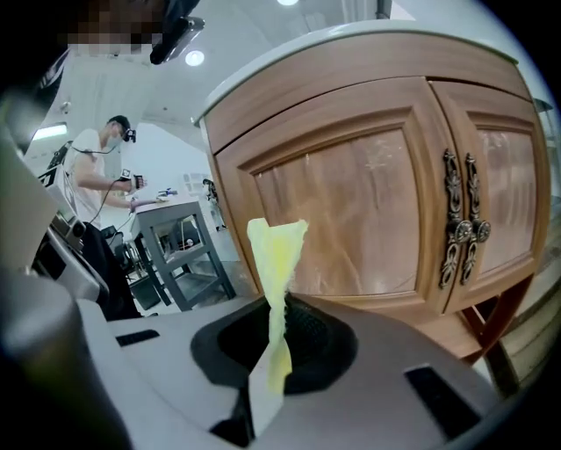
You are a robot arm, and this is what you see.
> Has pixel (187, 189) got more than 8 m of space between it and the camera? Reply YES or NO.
NO.
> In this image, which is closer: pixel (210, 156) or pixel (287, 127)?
Pixel (287, 127).
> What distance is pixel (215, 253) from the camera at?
0.87 m.
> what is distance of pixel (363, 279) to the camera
0.13 m.
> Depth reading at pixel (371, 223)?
0.11 m.
